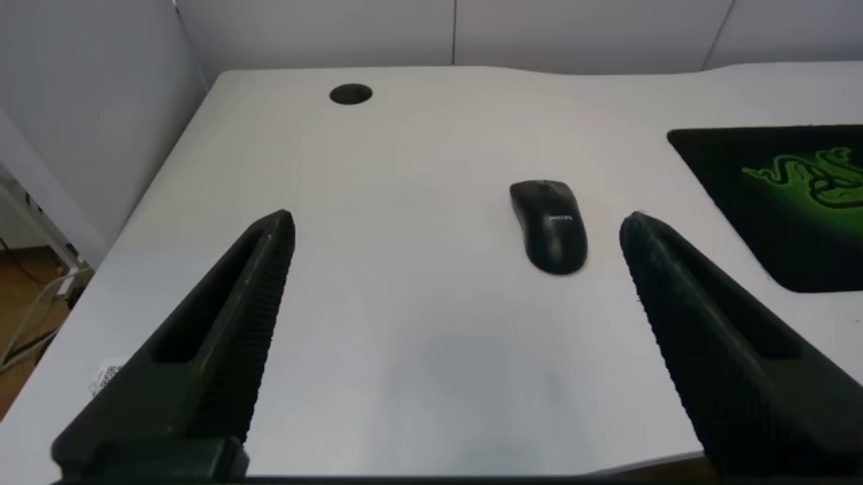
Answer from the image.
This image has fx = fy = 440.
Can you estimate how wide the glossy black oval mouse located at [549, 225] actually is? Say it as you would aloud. five centimetres
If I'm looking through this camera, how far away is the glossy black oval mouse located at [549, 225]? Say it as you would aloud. thirty-eight centimetres
